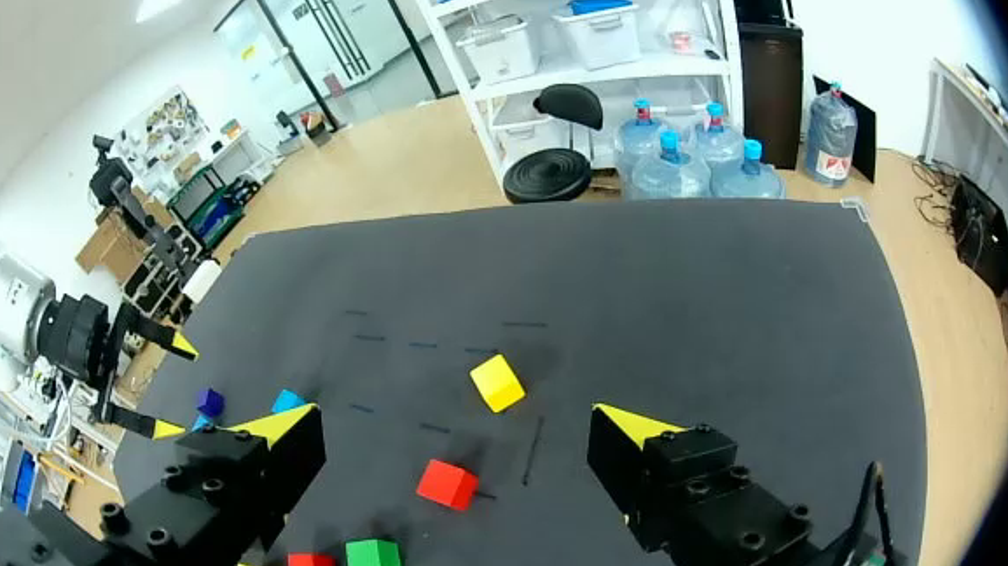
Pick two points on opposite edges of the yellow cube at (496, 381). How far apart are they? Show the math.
True size ~ 4.0 cm
Endpoints: (484, 362), (510, 404)
Size in pixels = sqrt((510 - 484)**2 + (404 - 362)**2) = 49 px
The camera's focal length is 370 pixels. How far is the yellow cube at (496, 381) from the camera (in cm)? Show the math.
Distance = focal length * true size / size in pixels = 370 * 4.0 / 49 = 30.2 cm
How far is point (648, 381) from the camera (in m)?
0.259
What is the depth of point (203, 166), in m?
3.519
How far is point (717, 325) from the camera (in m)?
0.261
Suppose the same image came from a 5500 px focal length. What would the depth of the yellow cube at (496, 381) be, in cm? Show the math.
Distance = focal length * true size / size in pixels = 5500 * 4.0 / 49 = 449.0 cm
